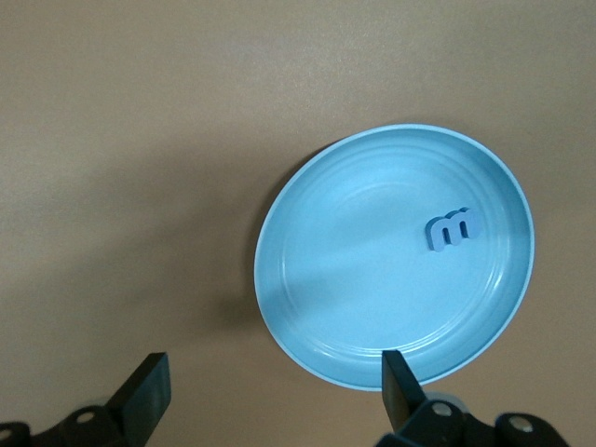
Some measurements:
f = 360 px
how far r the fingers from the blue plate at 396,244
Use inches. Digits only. 5.4
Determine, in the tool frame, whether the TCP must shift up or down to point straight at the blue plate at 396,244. up
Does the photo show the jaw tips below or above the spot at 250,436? above
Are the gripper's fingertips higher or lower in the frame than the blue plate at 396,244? lower
